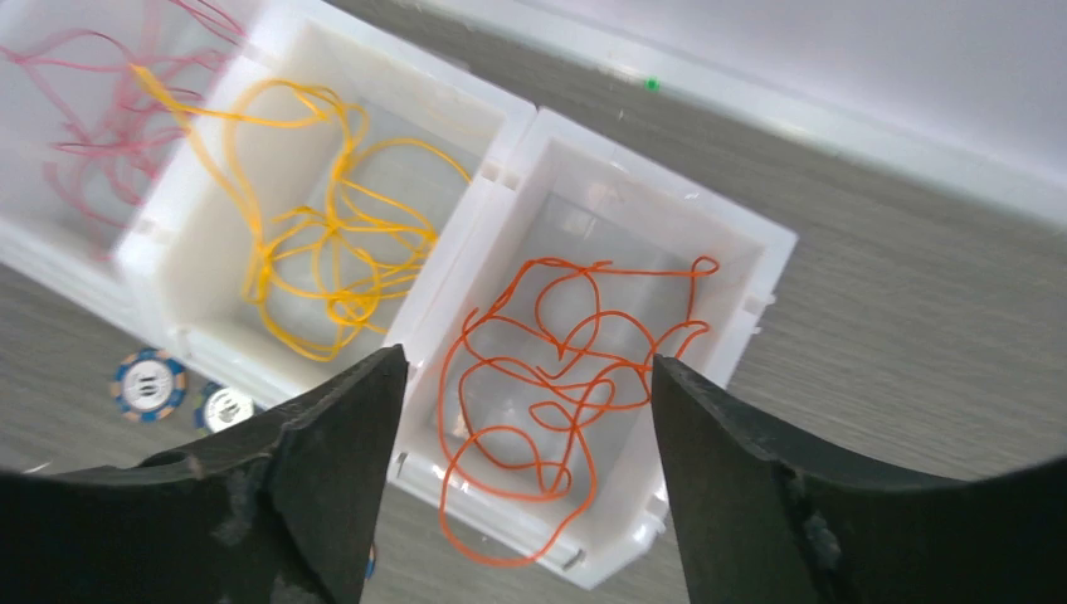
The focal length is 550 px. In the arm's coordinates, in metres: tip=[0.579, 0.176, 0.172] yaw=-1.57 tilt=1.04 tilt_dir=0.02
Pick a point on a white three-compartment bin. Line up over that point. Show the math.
White three-compartment bin: at (57, 244)
Spot straight below the gripper: (536, 378)
Offset right in the picture ≈ -0.235 m
Offset up in the picture ≈ 0.062 m
Picture right, in the arm's axes = (cos(yaw), sin(yaw)) = (cos(-1.57), sin(-1.57)) = (0.001, -1.000)
Picture up, in the arm's axes = (-sin(yaw), cos(yaw)) = (1.000, 0.001)
Move = offset right * picture right + offset up * picture up = -0.235 * (0.001, -1.000) + 0.062 * (1.000, 0.001) = (0.062, 0.235) m
Goal = tip + move = (0.579, 0.176) + (0.062, 0.235) = (0.641, 0.411) m
Length of the move = sqrt(0.062^2 + 0.235^2) = 0.243 m
Lined up before moving (within 0.02 m)? 0.243 >= 0.02, so no
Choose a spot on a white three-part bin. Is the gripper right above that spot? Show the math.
White three-part bin: at (565, 198)
Spot straight below the gripper: (536, 378)
Offset right in the picture ≈ 0.015 m
Offset up in the picture ≈ 0.096 m
Picture right, in the arm's axes = (cos(yaw), sin(yaw)) = (cos(-1.57), sin(-1.57)) = (0.001, -1.000)
Picture up, in the arm's axes = (-sin(yaw), cos(yaw)) = (1.000, 0.001)
Move = offset right * picture right + offset up * picture up = 0.015 * (0.001, -1.000) + 0.096 * (1.000, 0.001) = (0.096, -0.015) m
Goal = tip + move = (0.579, 0.176) + (0.096, -0.015) = (0.675, 0.161) m
Length of the move = sqrt(0.096^2 + (-0.015)^2) = 0.097 m
Lined up (within 0.02 m)? 0.097 >= 0.02, so no
